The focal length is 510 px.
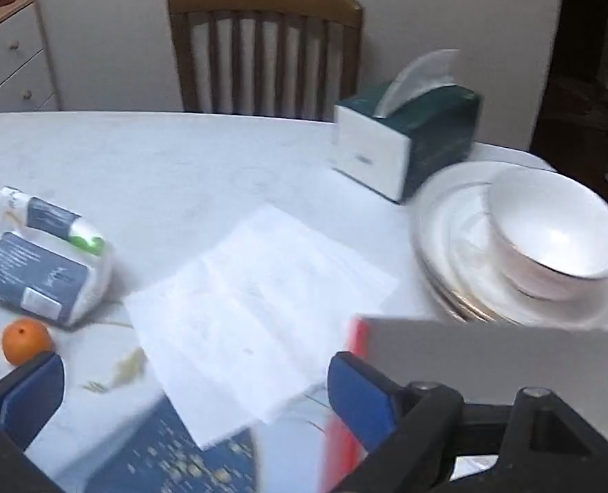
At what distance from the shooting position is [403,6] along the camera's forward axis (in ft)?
3.547

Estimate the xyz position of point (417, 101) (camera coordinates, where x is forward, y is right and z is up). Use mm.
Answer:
(472, 113, 137)

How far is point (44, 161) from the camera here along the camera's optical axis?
51.7cm

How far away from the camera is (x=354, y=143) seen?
48.2cm

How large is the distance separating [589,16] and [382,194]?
9.116 feet

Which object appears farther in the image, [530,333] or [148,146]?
[148,146]

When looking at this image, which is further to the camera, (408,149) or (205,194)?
(205,194)

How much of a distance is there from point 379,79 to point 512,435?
1222mm

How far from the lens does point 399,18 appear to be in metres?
1.103

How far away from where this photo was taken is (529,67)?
1.150 metres

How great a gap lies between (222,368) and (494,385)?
177mm

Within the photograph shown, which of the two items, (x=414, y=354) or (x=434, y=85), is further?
(x=434, y=85)

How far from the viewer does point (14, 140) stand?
0.549 m

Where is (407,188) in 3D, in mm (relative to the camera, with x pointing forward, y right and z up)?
(476, 99, 53)

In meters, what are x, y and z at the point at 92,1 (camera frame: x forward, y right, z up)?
(1.076, -0.493, 0.609)

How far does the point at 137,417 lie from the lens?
30.3 centimetres

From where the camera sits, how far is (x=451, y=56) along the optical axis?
50.2 cm

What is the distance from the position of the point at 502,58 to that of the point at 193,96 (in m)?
0.779

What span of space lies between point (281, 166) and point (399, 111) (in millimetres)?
134

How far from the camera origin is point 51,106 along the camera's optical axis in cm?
120.8

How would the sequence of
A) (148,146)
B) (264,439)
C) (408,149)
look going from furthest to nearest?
(148,146)
(408,149)
(264,439)

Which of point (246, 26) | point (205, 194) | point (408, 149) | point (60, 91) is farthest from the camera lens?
point (60, 91)

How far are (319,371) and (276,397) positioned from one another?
0.114 feet
